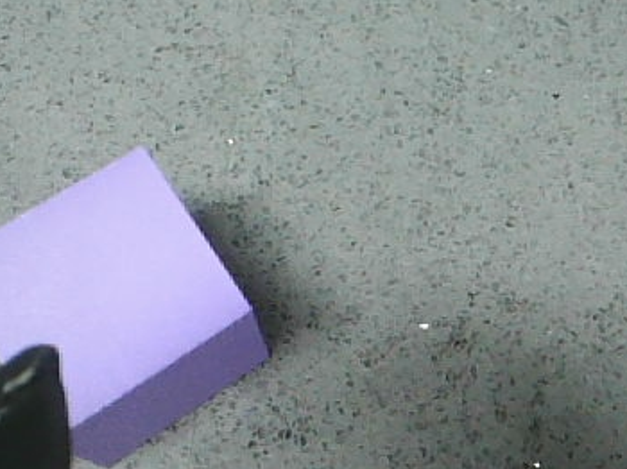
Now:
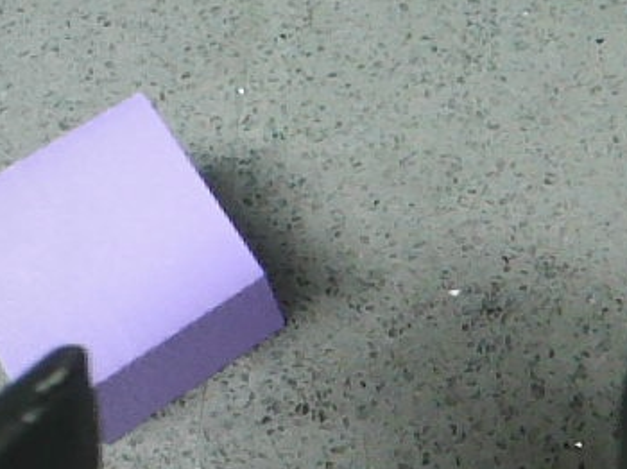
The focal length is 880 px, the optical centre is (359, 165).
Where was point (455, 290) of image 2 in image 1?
[425, 324]
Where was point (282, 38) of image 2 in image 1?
[267, 93]
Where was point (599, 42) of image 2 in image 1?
[555, 96]
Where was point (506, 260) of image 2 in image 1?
[471, 296]
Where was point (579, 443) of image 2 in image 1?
[537, 463]
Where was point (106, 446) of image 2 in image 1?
[104, 467]
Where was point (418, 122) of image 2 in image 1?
[391, 170]
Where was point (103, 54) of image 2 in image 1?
[103, 108]
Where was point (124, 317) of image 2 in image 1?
[125, 349]
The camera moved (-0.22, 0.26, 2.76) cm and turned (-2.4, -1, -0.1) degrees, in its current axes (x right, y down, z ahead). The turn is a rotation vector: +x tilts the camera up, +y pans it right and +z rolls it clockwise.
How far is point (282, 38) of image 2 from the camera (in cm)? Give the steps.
In image 1: (267, 93)
Lens distortion: small
With the camera's turn undone = (267, 93) rotated by (2.4, 1, 0.1) degrees = (282, 56)
Parallax in y = 56 - 38 = 18 px
Pixels from centre = 56 - 165 = -109 px
Depth = (focal length * move down - pixels from centre * move ahead) / parallax = (880 * 0.26 - (-109) * 2.76) / 18 = (228.8 - (-300.84)) / 18 = 529.64 / 18 = 29.4 cm
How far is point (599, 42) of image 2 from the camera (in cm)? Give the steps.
In image 1: (555, 96)
Lens distortion: small
With the camera's turn undone = (555, 96) rotated by (2.4, 1, 0.1) degrees = (572, 59)
Parallax in x = 572 - 599 = -27 px
Pixels from centre = 572 - 359 = 213 px
Depth = (focal length * move right - pixels from centre * move ahead) / parallax = (880 * (-0.22) - 213 * 2.76) / (-27) = (-193.6 - 587.88) / (-27) = -781.48 / (-27) = 28.9 cm
